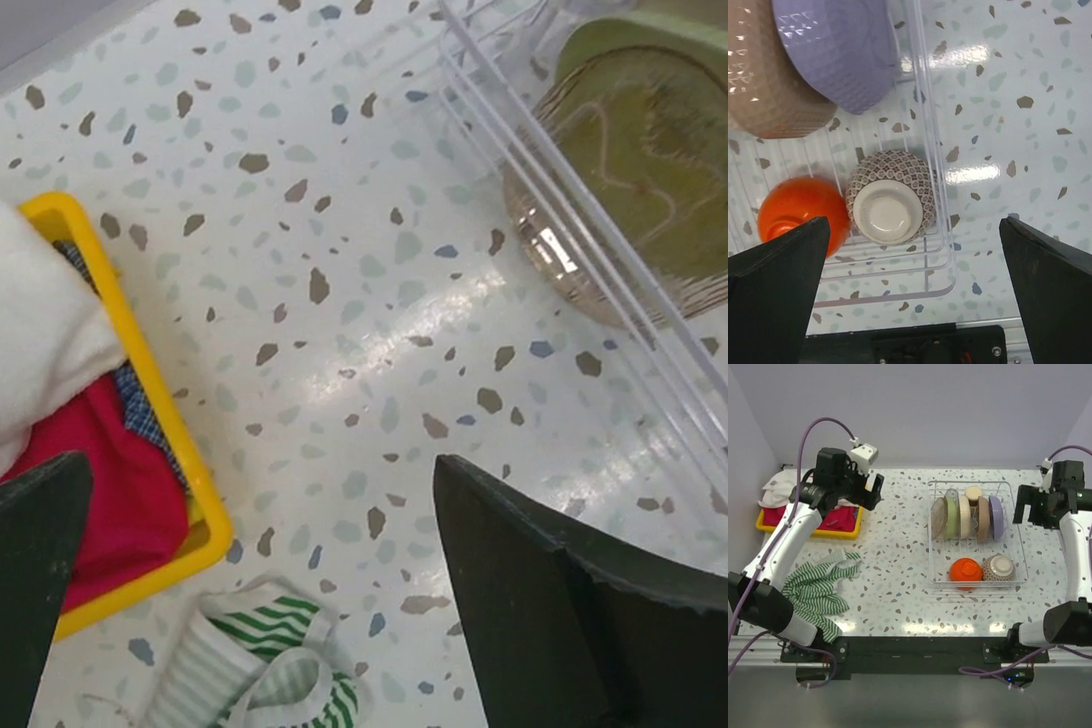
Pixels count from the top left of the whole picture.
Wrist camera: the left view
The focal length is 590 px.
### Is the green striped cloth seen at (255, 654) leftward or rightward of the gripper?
left

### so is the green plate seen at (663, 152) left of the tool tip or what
no

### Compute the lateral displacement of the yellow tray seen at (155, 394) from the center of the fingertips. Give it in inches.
2.8 in left

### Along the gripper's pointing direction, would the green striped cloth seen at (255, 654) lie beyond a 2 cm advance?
yes

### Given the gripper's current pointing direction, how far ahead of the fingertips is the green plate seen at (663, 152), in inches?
8.4 in

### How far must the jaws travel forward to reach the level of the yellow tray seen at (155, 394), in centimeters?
13.8 cm

